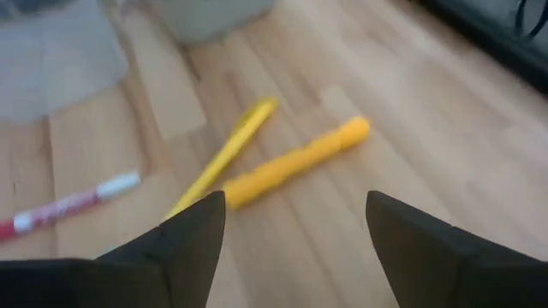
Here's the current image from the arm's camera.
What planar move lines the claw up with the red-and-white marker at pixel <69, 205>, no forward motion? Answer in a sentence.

Correction is 0.162 m to the left and 0.052 m down.

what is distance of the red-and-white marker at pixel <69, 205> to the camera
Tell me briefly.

0.207 m or so.

